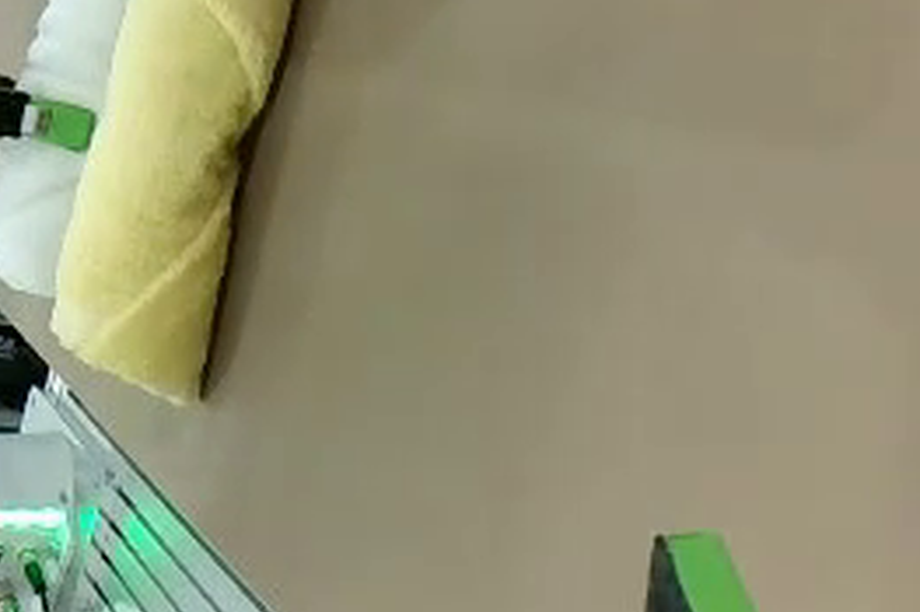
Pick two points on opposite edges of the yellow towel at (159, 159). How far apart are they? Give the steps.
Real size ≈ 7.2 cm
Edge pixels: (91, 143), (237, 179)
Apparent size = √((237 − 91)² + (179 − 143)²) = 150 px
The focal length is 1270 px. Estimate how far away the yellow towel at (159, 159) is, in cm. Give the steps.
Depth = focal length × real size / apparent size = 1270 × 7.2 / 150 = 61.0 cm
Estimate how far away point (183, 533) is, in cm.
93.4
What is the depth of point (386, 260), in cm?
50.5
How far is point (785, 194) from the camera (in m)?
0.339
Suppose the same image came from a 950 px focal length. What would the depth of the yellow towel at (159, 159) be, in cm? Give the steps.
Depth = focal length × real size / apparent size = 950 × 7.2 / 150 = 45.6 cm
